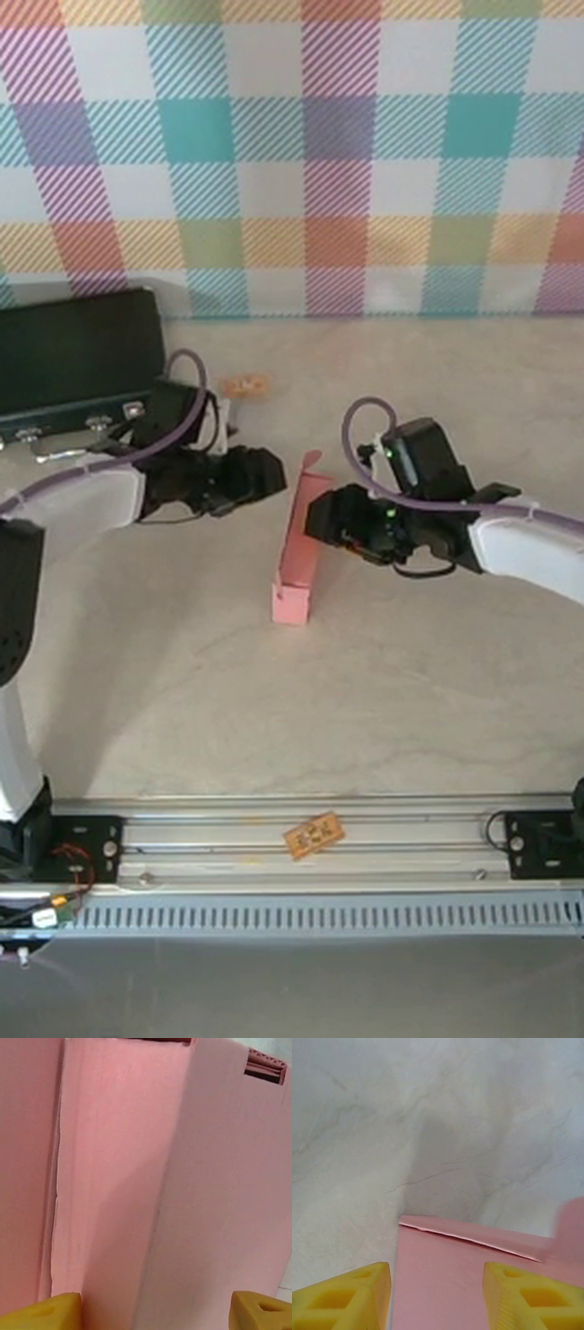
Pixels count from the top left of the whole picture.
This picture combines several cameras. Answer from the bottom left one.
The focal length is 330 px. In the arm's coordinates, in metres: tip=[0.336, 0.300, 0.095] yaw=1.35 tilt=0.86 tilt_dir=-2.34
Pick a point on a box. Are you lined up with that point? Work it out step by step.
Box: pixel (223, 1193)
Spot straight below the gripper: (156, 1310)
Gap right in the image ≈ 0.019 m
Gap up in the image ≈ 0.034 m
Image right, in the arm's axes = (cos(yaw), sin(yaw)) = (cos(1.35), sin(1.35)) = (0.219, 0.976)
Image up, in the arm's axes = (-sin(yaw), cos(yaw)) = (-0.976, 0.219)
Move = gap right × image right + gap up × image up = 0.019 × (0.219, 0.976) + 0.034 × (-0.976, 0.219) = (-0.029, 0.026) m
Target = tip + move = (0.336, 0.300) + (-0.029, 0.026) = (0.307, 0.326) m
Distance to move = √((-0.029)² + 0.026²) = 0.039 m
Lined up (within 0.02 m)? 0.039 ≥ 0.02, so no
